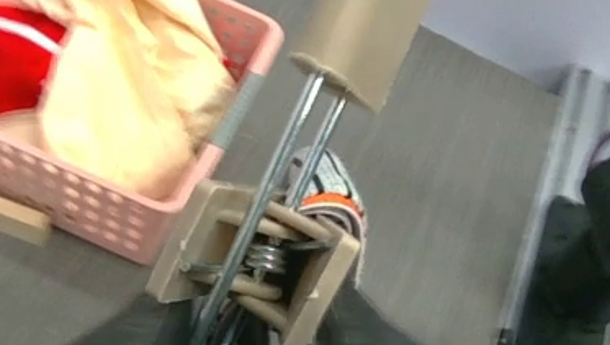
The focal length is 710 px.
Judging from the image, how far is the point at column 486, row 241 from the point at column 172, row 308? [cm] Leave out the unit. 51.4
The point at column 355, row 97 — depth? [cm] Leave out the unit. 11.4
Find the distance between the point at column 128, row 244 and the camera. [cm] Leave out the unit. 45.9
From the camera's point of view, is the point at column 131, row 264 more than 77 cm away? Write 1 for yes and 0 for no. 0
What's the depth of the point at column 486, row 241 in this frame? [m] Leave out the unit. 0.595
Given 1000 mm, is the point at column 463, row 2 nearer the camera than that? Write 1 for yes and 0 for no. 1
